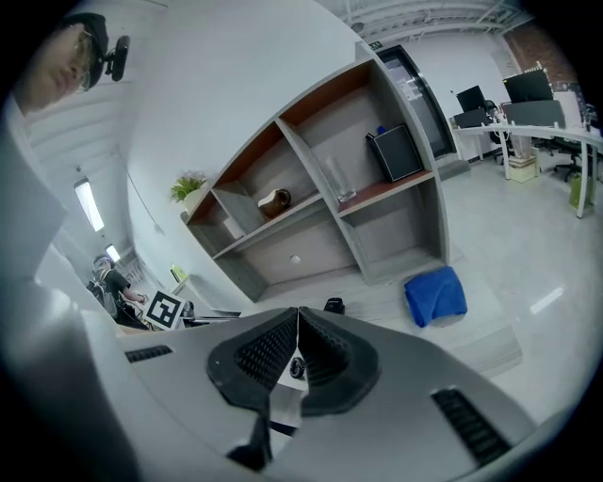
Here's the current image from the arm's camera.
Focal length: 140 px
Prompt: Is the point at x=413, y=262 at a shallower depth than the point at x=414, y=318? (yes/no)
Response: no

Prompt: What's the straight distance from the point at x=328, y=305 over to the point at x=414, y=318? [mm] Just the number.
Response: 233

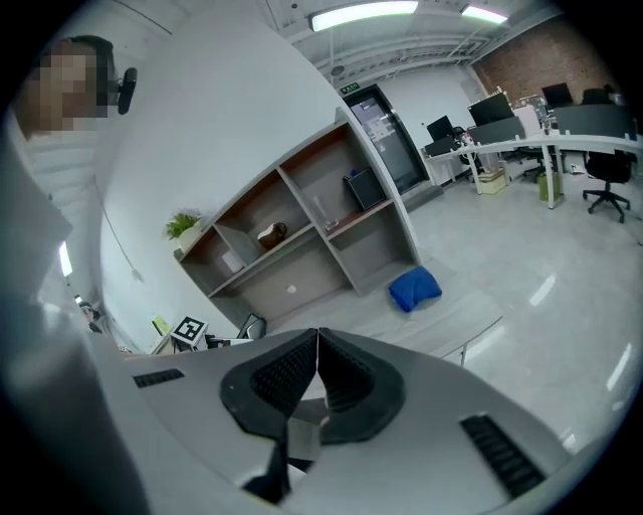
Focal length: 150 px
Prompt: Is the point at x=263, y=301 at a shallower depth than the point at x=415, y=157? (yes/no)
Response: yes

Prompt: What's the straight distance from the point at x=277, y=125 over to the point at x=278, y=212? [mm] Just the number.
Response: 355

